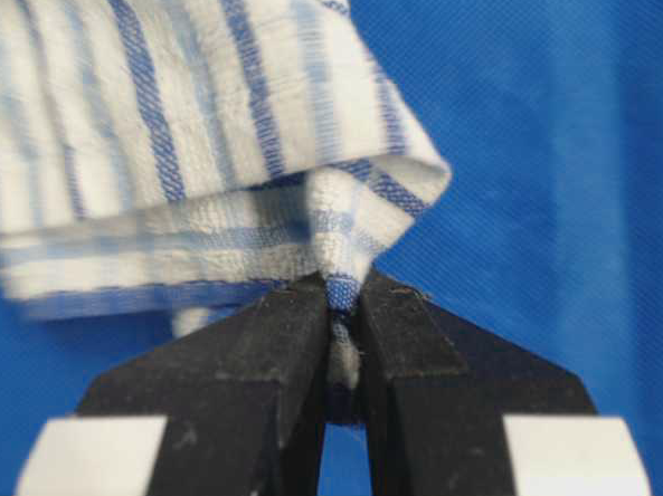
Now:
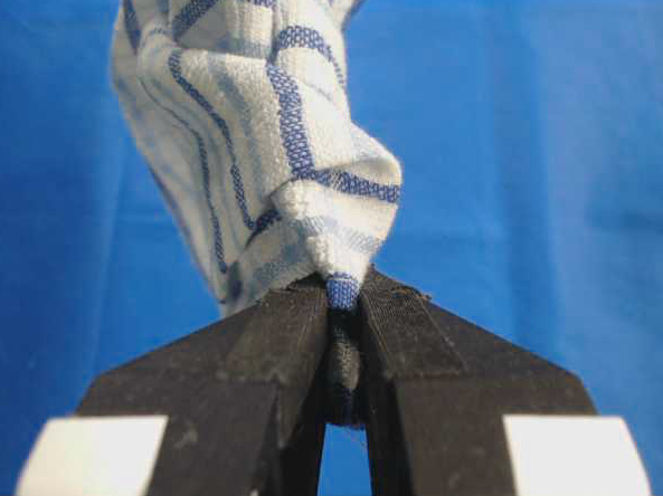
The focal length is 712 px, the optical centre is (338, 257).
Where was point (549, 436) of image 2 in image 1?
on the gripper
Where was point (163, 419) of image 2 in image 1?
on the gripper
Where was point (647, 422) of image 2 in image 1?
out of view
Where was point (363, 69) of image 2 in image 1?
out of view
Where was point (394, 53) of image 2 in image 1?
out of view
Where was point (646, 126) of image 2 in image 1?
out of view
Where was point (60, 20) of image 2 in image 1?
out of view
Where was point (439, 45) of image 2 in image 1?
out of view
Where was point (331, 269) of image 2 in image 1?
moved
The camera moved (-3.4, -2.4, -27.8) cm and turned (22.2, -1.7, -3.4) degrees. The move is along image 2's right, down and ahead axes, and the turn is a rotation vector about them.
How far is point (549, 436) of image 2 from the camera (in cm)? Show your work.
In image 1: it moves with the camera, so can't triangulate
Estimated depth ≈ 7.8 cm
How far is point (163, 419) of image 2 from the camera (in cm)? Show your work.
In image 1: it moves with the camera, so can't triangulate
Estimated depth ≈ 8.4 cm
